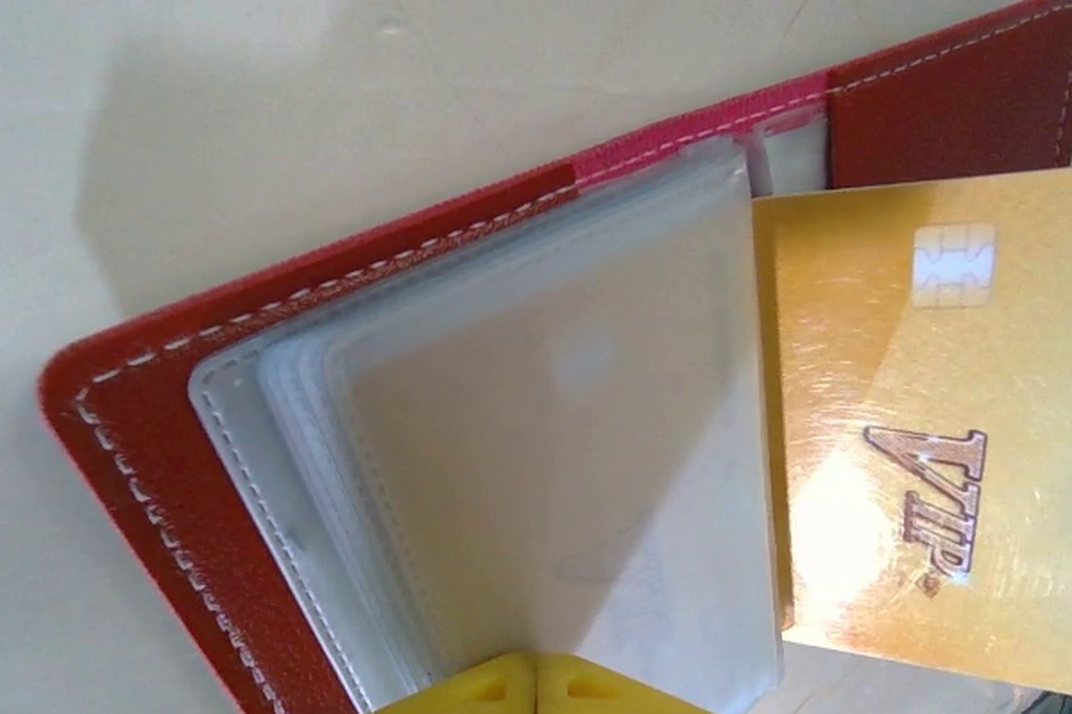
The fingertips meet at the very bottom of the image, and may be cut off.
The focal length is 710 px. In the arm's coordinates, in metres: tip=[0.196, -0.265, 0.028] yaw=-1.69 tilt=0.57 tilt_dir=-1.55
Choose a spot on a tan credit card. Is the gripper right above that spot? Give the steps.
Tan credit card: at (931, 308)
Going straight down, the gripper lands at: (493, 643)
Gap right in the image ≈ 0.049 m
Gap up in the image ≈ 0.048 m
Image right, in the arm's axes = (cos(yaw), sin(yaw)) = (cos(-1.69), sin(-1.69)) = (-0.119, -0.993)
Image up, in the arm's axes = (-sin(yaw), cos(yaw)) = (0.993, -0.119)
Move = gap right × image right + gap up × image up = 0.049 × (-0.119, -0.993) + 0.048 × (0.993, -0.119) = (0.042, -0.054) m
Goal = tip + move = (0.196, -0.265) + (0.042, -0.054) = (0.238, -0.319) m
Length of the move = √(0.042² + (-0.054)²) = 0.068 m
Lined up (within 0.02 m)? 0.068 ≥ 0.02, so no
